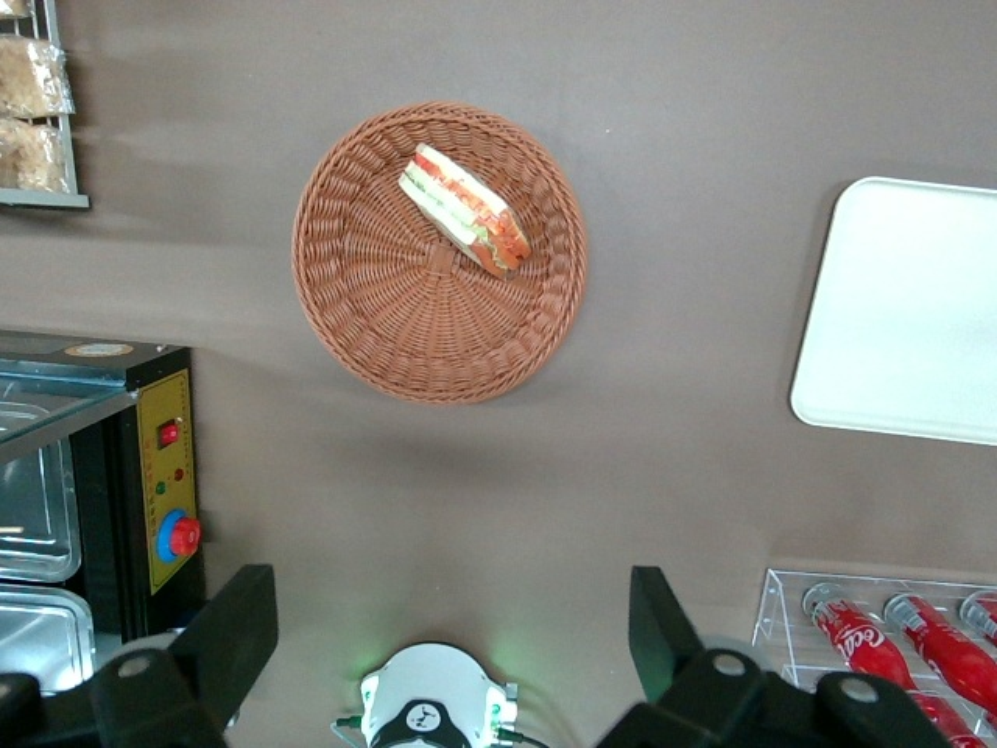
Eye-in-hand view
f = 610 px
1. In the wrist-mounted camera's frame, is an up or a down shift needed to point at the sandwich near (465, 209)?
up
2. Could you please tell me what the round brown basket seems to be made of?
Woven wicker or rattan
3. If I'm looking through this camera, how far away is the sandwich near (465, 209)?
52.2 cm
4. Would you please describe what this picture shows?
A grey surface is seen from above with a sandwich in a round woven basket, a white tray, red bottles in a clear rack, a black and yellow appliance, bagged items on a rack, and dark gripper parts along the bottom edge.
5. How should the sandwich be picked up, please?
Grip it gently across its narrower sides so that it isn't squashed.
